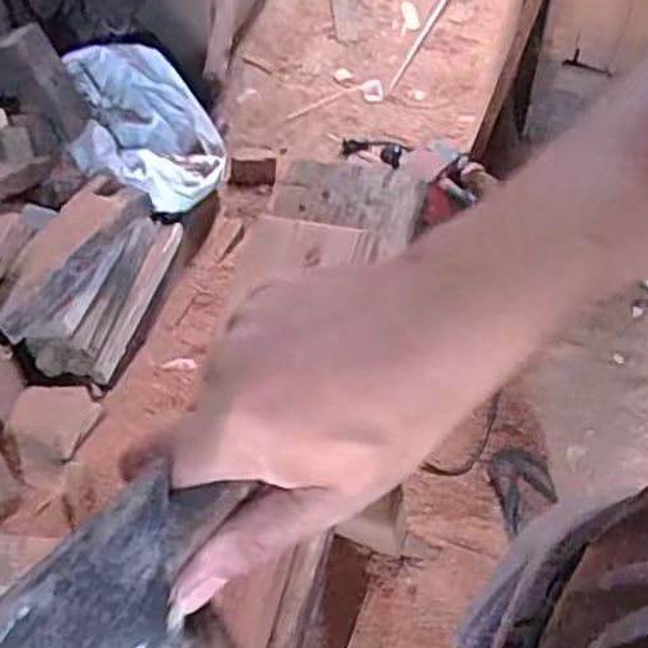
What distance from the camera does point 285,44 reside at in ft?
6.92

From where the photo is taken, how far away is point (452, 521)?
130.7 centimetres

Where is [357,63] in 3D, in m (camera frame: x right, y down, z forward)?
(0.096, -0.699, 2.129)

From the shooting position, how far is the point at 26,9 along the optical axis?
67.84 inches

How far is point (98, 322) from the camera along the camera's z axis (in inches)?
53.62

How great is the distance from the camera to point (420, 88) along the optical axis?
2050 millimetres

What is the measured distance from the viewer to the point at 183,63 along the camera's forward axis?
1.96 metres

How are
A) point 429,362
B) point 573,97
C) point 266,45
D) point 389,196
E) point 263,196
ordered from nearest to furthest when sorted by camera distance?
point 429,362 → point 389,196 → point 573,97 → point 263,196 → point 266,45

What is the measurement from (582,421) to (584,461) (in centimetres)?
8.0

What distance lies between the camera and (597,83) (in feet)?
5.14

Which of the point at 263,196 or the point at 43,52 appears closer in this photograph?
the point at 43,52

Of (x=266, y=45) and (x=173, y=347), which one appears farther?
(x=266, y=45)

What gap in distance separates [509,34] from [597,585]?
1.50 meters

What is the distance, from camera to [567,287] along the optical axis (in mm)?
290

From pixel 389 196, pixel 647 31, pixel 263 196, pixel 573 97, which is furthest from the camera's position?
pixel 263 196

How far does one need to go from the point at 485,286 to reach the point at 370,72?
1.94 meters

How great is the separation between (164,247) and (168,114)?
0.993 feet

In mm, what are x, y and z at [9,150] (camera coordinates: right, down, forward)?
(-558, -306, 1440)

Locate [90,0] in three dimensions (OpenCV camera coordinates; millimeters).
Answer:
(-492, -684, 1732)

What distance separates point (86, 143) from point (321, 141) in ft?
1.90

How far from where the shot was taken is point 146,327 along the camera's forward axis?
4.921ft

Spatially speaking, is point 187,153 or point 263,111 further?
point 263,111

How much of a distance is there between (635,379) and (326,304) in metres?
1.34
